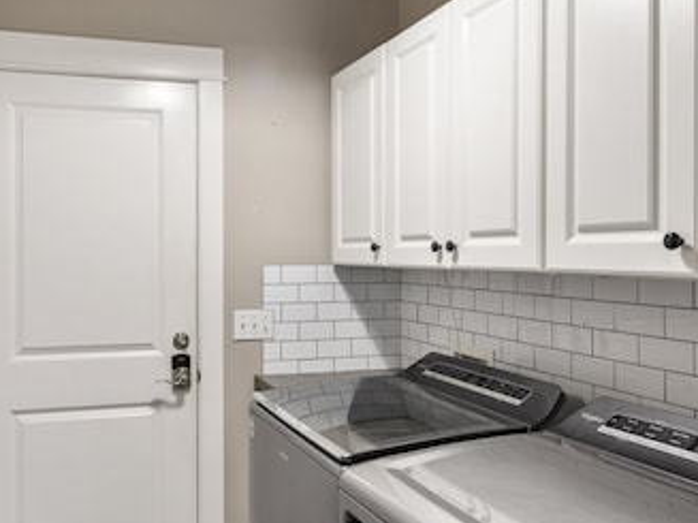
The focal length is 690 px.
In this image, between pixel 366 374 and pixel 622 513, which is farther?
pixel 366 374

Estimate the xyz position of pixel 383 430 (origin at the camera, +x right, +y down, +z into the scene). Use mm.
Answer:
(80, 432, 1790)

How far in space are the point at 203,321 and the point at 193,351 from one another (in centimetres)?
12

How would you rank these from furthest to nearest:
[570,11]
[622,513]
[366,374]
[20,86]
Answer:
[366,374]
[20,86]
[570,11]
[622,513]

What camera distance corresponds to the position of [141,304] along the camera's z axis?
2452 millimetres

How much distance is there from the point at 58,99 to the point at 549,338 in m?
1.80

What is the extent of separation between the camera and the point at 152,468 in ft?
8.09

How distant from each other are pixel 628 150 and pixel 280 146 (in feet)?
5.05

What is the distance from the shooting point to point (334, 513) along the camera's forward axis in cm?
154

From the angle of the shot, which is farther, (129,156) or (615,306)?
(129,156)

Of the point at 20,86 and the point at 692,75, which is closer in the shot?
the point at 692,75

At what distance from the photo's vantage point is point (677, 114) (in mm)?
1299

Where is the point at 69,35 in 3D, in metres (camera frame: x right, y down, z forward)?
(-0.99, -0.80, 2.35)

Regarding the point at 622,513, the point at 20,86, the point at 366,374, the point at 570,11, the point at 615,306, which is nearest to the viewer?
the point at 622,513

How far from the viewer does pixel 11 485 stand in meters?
2.26

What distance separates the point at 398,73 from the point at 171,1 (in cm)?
93

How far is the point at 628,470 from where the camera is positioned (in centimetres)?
149

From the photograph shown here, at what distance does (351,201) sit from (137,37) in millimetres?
986

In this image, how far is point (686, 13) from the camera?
1.28m

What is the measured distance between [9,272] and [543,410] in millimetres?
1750

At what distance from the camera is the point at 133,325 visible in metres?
2.44

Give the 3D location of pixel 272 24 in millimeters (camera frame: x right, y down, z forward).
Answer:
(-307, -918, 2684)

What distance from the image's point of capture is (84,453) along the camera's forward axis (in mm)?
2366
